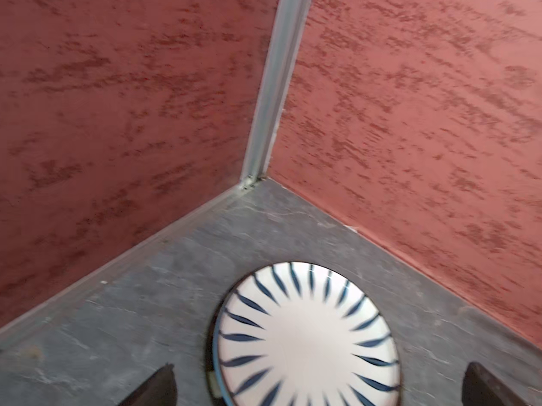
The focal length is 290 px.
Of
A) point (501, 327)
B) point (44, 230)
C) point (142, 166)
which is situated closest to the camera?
point (44, 230)

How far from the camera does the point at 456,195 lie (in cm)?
43.3

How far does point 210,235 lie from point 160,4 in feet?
0.85

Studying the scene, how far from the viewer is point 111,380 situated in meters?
0.28

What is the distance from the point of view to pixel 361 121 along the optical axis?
1.573 ft

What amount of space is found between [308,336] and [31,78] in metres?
0.33

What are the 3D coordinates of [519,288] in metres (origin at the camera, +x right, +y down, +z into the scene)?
(0.427, 0.137, 0.427)

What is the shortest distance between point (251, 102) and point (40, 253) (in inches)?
13.65

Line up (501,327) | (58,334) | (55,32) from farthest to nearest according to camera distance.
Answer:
(501,327) → (58,334) → (55,32)

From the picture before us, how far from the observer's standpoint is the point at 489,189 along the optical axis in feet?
1.32

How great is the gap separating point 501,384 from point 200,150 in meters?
0.45

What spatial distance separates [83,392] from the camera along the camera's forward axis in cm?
27.1

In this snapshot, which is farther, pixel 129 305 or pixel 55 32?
pixel 129 305

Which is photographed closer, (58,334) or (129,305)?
(58,334)

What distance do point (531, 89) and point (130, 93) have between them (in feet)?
1.58

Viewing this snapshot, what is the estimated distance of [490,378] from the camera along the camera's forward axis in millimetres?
71

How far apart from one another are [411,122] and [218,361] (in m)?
0.41

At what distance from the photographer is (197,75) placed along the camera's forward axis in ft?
1.28

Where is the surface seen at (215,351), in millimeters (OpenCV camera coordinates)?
(-50, 132, 281)

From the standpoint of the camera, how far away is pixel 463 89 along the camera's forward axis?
1.240ft

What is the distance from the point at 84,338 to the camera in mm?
304

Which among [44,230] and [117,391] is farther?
[44,230]

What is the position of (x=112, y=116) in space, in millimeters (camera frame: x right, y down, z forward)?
(-153, -80, 324)
